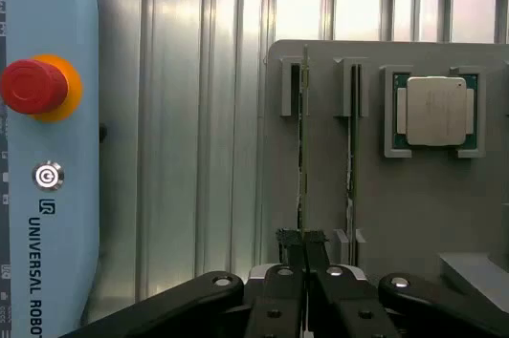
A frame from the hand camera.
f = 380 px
Q1. In a Ken Burns effect going from the red button located at (33, 86) to the square silver processor chip located at (436, 100), does the view drift right or left?
[A] right [B] left
A1. A

Q2. Someone behind the camera is looking at the red button located at (33, 86). Which way should they turn their head to see the square silver processor chip located at (436, 100), right or left?
[A] right [B] left
A2. A

